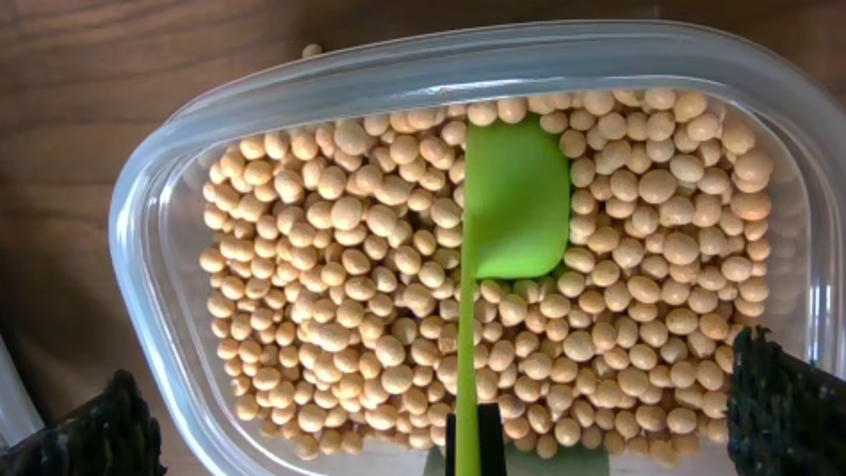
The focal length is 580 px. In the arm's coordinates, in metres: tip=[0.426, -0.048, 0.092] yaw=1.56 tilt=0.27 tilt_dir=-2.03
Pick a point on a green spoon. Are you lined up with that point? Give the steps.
Green spoon: pixel (519, 186)
Spot straight below the gripper: (471, 285)
Offset right in the picture ≈ 0.010 m
Offset up in the picture ≈ 0.026 m
Picture right, in the arm's axes = (cos(yaw), sin(yaw)) = (cos(1.56), sin(1.56)) = (0.011, 1.000)
Picture up, in the arm's axes = (-sin(yaw), cos(yaw)) = (-1.000, 0.011)
Move = offset right · picture right + offset up · picture up = 0.010 · (0.011, 1.000) + 0.026 · (-1.000, 0.011) = (-0.026, 0.010) m
Goal = tip + move = (0.426, -0.048) + (-0.026, 0.010) = (0.400, -0.038) m
Distance to move = √((-0.026)² + 0.010²) = 0.028 m
Lined up (within 0.02 m)? 0.028 ≥ 0.02, so no
